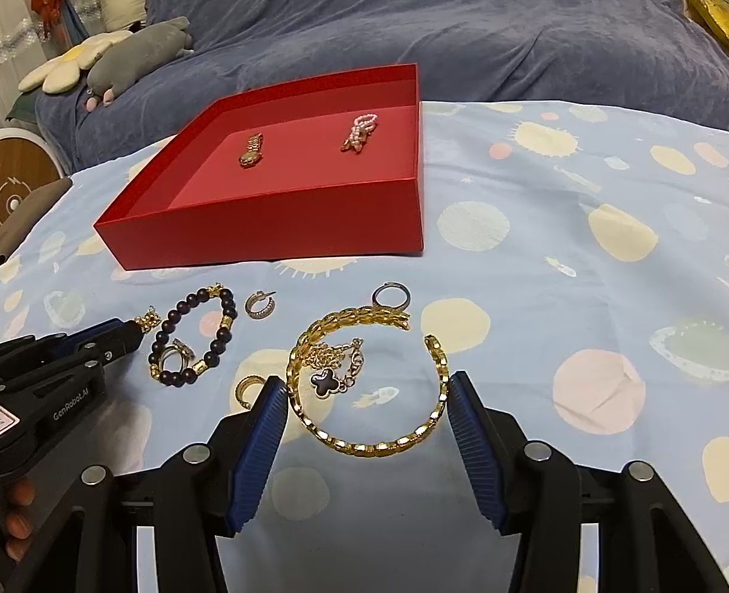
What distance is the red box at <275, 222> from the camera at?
roughly 205 millimeters
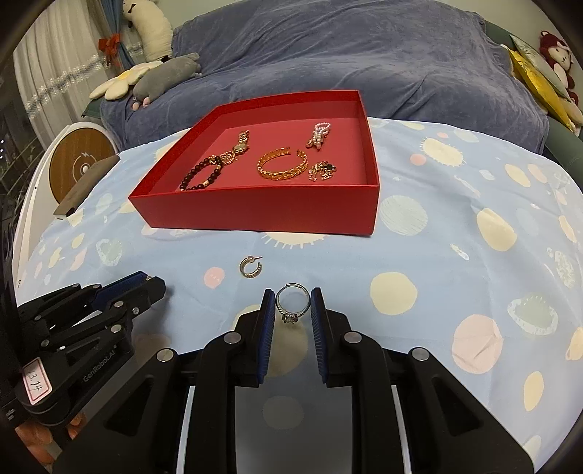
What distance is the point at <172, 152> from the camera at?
roughly 250 millimeters
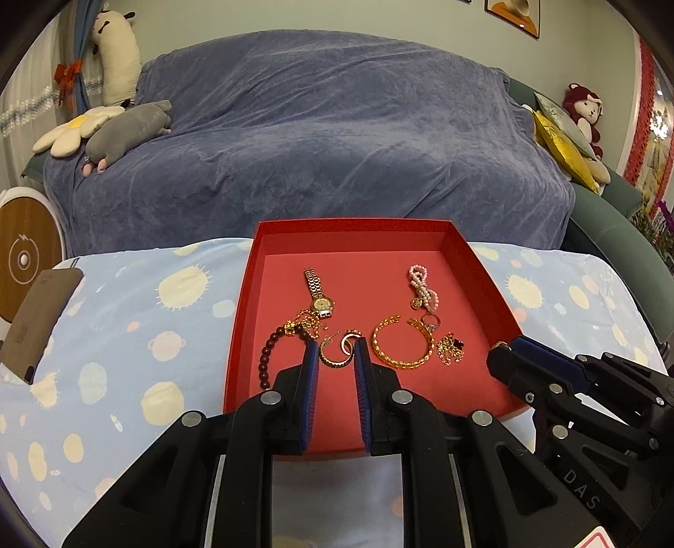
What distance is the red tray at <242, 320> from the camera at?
roughly 203 millimeters
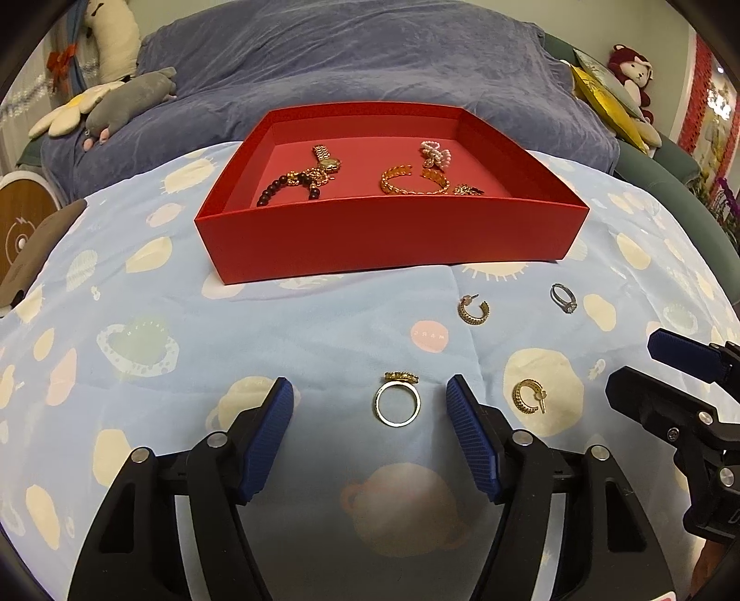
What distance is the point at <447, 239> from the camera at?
roughly 155 millimeters
